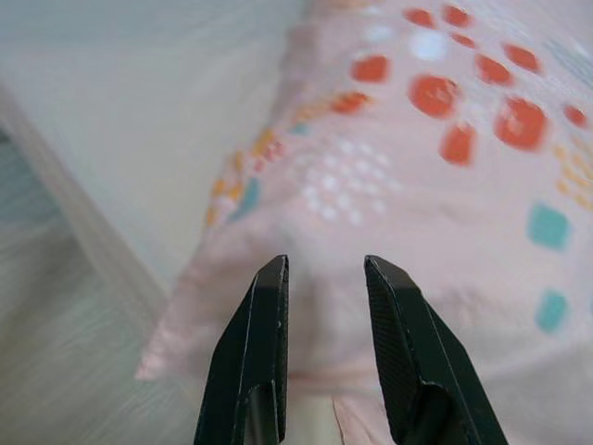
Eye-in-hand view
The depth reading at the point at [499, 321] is 19.4 centimeters.
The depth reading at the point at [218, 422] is 6.3 centimeters.
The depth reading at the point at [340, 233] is 20.0 centimeters.
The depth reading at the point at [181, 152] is 39.9 centimeters.
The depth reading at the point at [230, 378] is 7.0 centimeters.
